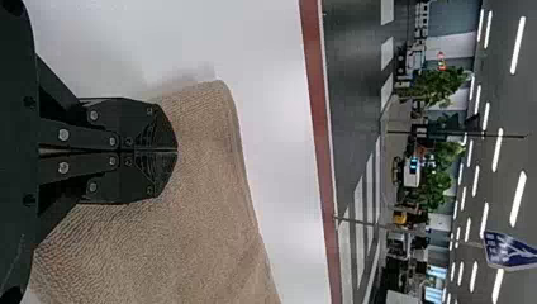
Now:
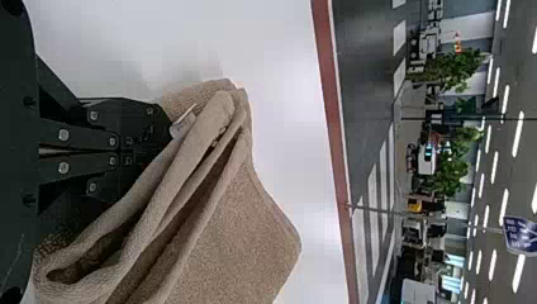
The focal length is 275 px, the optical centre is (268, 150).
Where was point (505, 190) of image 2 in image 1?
[486, 204]
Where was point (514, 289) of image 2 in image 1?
[494, 301]
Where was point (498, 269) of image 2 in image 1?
[478, 281]
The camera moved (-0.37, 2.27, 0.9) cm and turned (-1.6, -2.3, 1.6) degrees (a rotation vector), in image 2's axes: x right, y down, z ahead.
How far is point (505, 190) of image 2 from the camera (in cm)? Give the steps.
Match in image 1: (486, 204)
Lens distortion: small
Corrected for the turn = (486, 204) rotated by (1.6, 2.3, -1.6) degrees = (505, 191)
Disparity in y = 191 − 190 = 1 px, too small to triangulate
Depth ≈ 578.1 cm
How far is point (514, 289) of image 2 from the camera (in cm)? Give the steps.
Match in image 1: (494, 301)
Lens distortion: small
Corrected for the turn = (494, 301) rotated by (1.6, 2.3, -1.6) degrees = (514, 290)
Disparity in y = 290 − 289 = 1 px, too small to triangulate
Depth ≈ 522.8 cm
